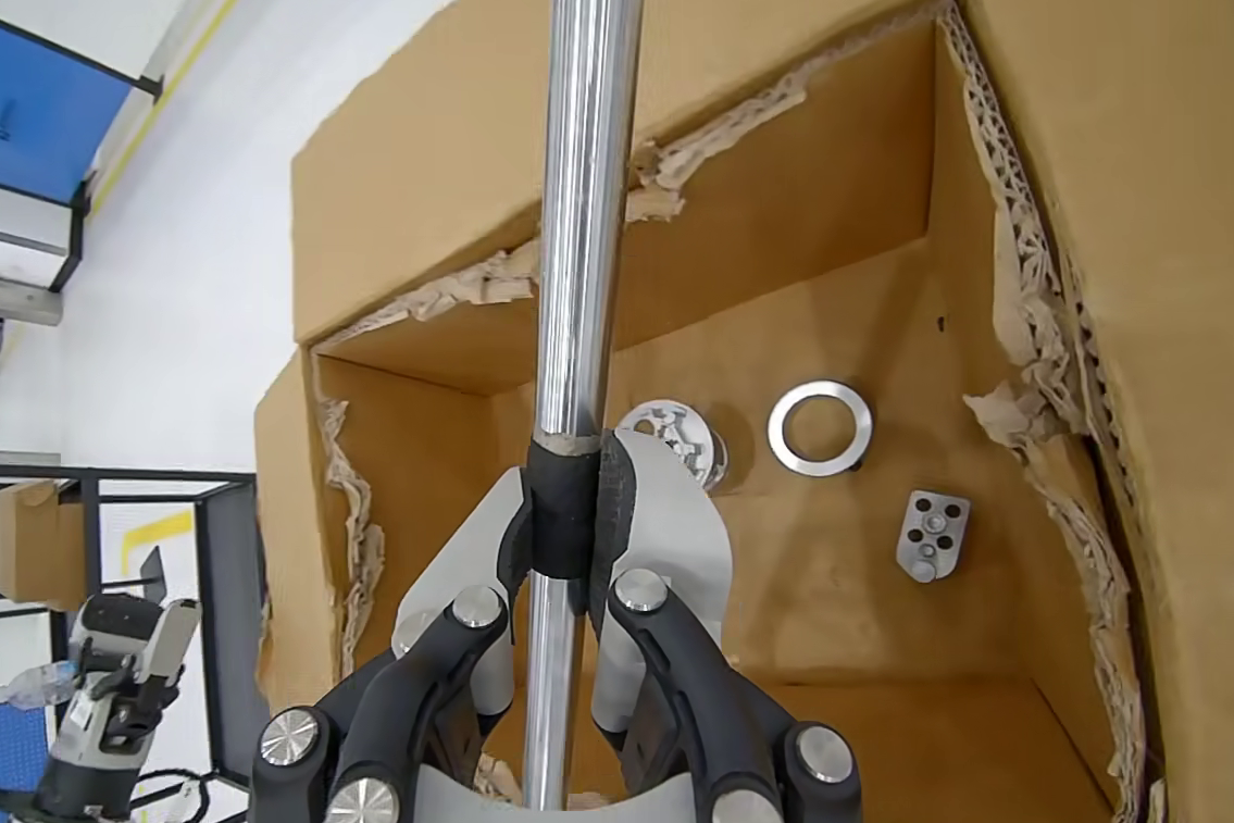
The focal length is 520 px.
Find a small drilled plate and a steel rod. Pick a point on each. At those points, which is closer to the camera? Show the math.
Small drilled plate: pixel (931, 535), depth ≈ 24.2 cm
Steel rod: pixel (591, 178), depth ≈ 9.6 cm
Comparison: 9.6 < 24.2
Answer: steel rod
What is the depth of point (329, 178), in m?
0.277
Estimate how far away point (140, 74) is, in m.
2.649
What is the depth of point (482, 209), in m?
0.215
